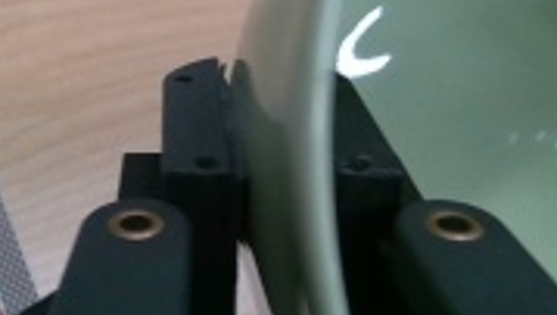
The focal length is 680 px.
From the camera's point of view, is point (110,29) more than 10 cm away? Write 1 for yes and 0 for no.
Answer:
1
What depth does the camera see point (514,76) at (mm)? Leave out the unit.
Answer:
171
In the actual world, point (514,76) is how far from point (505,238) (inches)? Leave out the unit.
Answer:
4.2
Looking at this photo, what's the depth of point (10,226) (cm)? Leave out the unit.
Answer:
23.1
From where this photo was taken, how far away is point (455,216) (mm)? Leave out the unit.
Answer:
76
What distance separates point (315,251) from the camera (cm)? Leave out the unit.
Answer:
7.4
